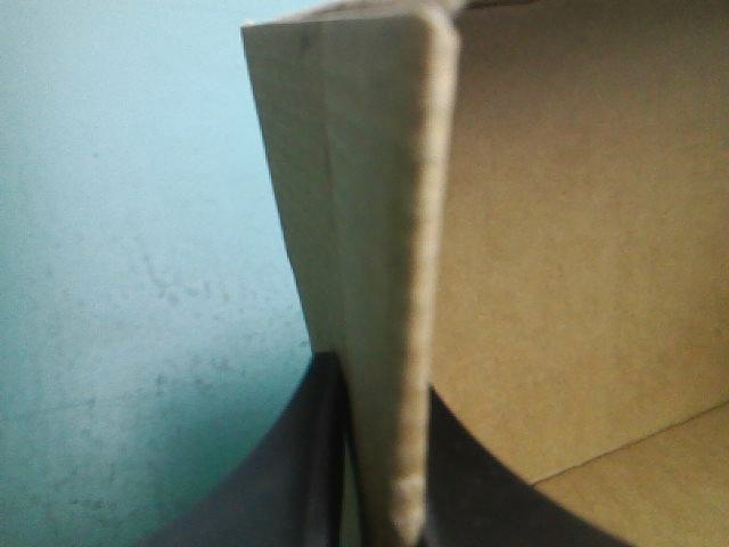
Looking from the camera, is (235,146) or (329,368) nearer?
(329,368)

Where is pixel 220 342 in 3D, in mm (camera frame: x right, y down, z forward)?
(-79, 55, 321)

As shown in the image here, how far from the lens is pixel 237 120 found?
0.40 meters

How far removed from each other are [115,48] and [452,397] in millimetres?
329

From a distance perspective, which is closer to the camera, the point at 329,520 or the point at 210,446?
the point at 329,520

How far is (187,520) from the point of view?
6.3 cm

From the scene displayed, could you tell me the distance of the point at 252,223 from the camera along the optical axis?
364 mm

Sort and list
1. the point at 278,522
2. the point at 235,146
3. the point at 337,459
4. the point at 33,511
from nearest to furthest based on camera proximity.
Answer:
the point at 278,522 < the point at 337,459 < the point at 33,511 < the point at 235,146

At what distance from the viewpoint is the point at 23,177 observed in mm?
322

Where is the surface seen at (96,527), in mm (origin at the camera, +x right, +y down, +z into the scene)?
(-121, 129, 261)

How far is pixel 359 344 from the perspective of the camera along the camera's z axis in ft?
0.29

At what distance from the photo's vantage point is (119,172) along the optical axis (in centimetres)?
34.5

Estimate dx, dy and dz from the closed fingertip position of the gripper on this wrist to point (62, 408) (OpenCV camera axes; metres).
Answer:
(-0.147, 0.048, 0.157)

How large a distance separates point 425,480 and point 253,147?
0.34 metres

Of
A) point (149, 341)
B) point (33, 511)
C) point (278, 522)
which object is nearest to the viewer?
point (278, 522)

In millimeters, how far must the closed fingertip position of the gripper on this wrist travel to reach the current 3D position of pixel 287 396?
213

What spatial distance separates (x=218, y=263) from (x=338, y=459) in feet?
0.89

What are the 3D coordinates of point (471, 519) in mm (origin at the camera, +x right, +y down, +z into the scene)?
(12, 30, 62)

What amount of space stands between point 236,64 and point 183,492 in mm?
290

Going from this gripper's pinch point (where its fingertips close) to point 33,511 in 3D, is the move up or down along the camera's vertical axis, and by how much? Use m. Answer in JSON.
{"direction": "down", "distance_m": 0.088}

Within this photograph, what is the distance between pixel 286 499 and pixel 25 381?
262 millimetres

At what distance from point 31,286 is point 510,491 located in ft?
0.97

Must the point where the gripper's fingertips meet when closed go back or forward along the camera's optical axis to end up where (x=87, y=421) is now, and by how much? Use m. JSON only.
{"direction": "forward", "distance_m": 0.159}

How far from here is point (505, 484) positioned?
70mm

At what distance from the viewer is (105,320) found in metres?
0.30

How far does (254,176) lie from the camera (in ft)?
1.25

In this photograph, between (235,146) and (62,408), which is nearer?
(62,408)
